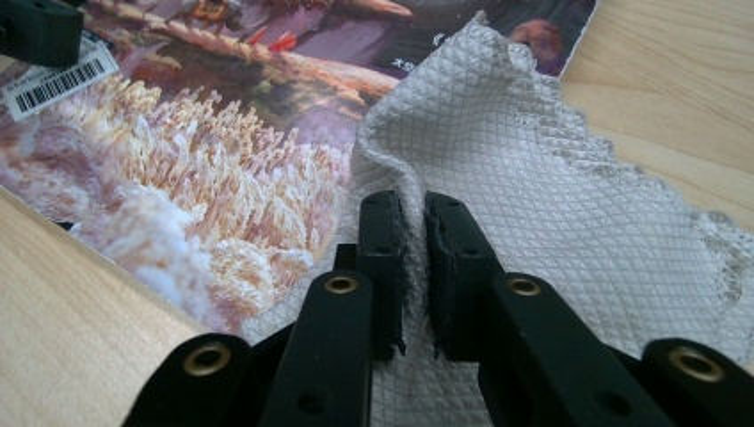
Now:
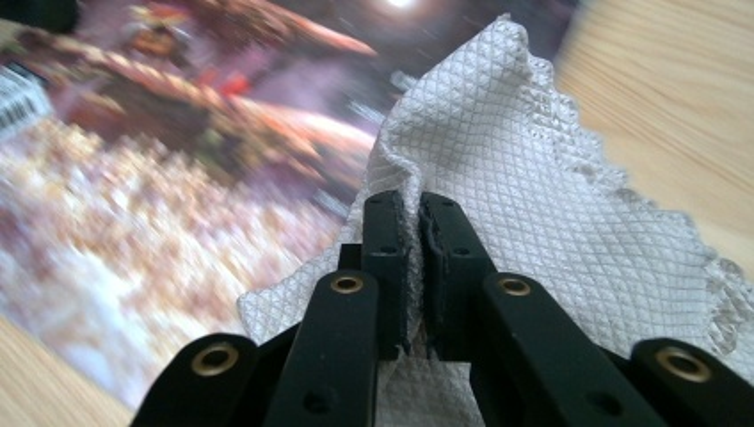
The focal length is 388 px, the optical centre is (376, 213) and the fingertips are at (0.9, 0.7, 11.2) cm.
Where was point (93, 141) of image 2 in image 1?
[156, 94]
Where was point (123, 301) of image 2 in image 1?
[188, 231]
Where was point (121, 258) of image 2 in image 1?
[184, 193]
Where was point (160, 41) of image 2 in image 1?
[217, 10]
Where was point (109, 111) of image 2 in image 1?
[170, 68]
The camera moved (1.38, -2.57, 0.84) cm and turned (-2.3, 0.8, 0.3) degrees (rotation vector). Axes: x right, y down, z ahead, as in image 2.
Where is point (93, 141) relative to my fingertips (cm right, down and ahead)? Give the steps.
In image 1: (156, 94)
Lens distortion: small
Without the rotation = (156, 94) rotated by (2.3, -0.8, -0.3) degrees = (145, 77)
Parallax in y = 77 − 141 = -64 px
Pixels from centre = 77 − 213 = -136 px
Depth = (focal length × move down − pixels from centre × move ahead) / parallax = (388 × (-2.57) − (-136) × 0.84) / (-64) = (-997.16 − (-114.24)) / (-64) = -882.92 / (-64) = 13.8 cm
Right of the camera = (x − centre x) × depth / focal length = (93 − 376) × 13.8 / 388 = -10.1 cm
Down from the camera = (y − centre y) × depth / focal length = (141 − 213) × 13.8 / 388 = -2.6 cm
Offset = (right, down, depth) − fingertips = (-10.1, -2.6, 13.8) − (0.9, 0.7, 11.2) = (-11.0, -3.3, 2.6) cm
Between the fingers? no
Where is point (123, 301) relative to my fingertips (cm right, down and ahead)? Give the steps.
In image 1: (188, 231)
Lens distortion: small
Without the rotation = (188, 231) rotated by (2.3, -0.8, -0.3) degrees = (182, 216)
Parallax in y = 216 − 301 = -85 px
Pixels from centre = 216 − 213 = 3 px
Depth = (focal length × move down − pixels from centre × move ahead) / parallax = (388 × (-2.57) − 3 × 0.84) / (-85) = (-997.16 − 2.52) / (-85) = -999.68 / (-85) = 11.8 cm
Right of the camera = (x − centre x) × depth / focal length = (123 − 376) × 11.8 / 388 = -7.7 cm
Down from the camera = (y − centre y) × depth / focal length = (301 − 213) × 11.8 / 388 = 2.7 cm
Offset = (right, down, depth) − fingertips = (-7.7, 2.7, 11.8) − (0.9, 0.7, 11.2) = (-8.6, 2.0, 0.6) cm
Between the fingers? no
